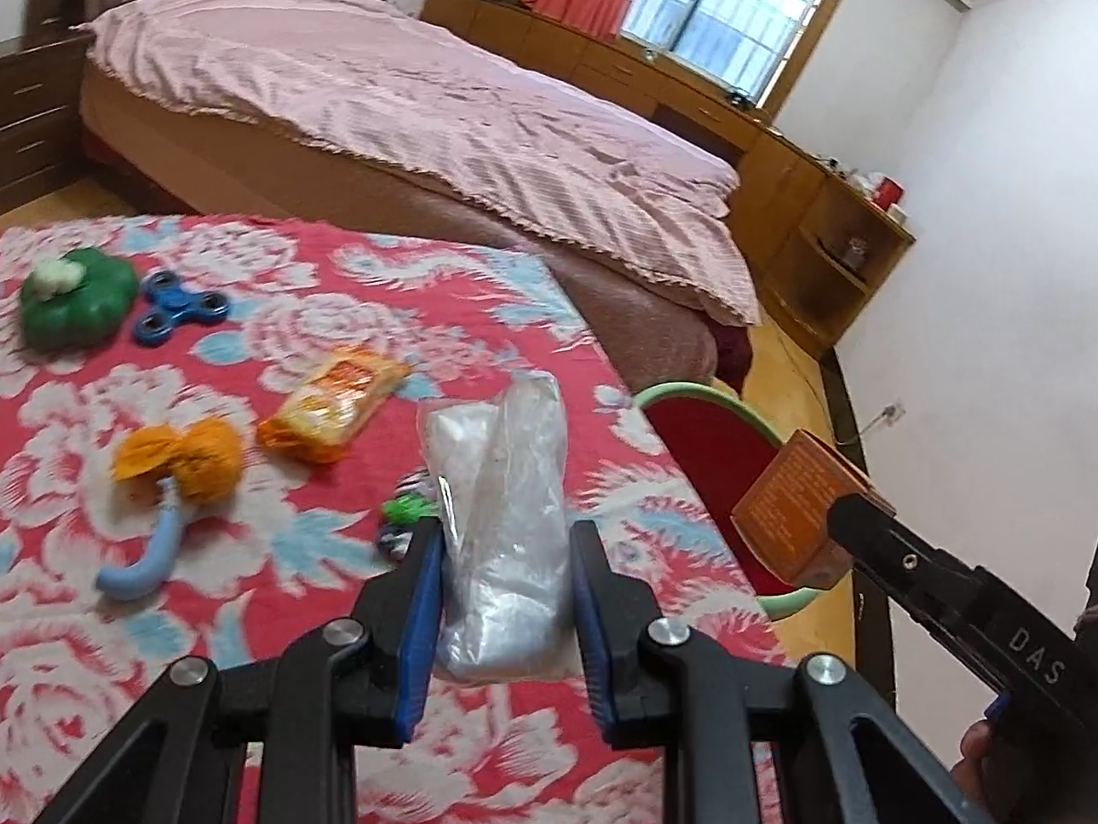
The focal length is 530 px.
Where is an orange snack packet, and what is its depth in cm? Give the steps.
Position in the image: (337, 403)
Endpoints: (307, 378), (361, 430)
Size in the image = √((361 - 307)² + (430 - 378)²) = 75 px
True size ≈ 4.2 cm
Depth = focal length · true size / size in the image = 530 · 4.2 / 75 = 29.7 cm
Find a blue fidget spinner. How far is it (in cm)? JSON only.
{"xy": [180, 318], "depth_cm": 29.0}
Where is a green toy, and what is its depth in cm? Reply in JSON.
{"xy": [77, 305], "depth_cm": 23.4}
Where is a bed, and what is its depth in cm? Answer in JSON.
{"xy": [435, 118], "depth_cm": 93.4}
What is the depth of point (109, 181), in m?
1.119
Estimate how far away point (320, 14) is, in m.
1.532
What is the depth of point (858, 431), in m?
1.664
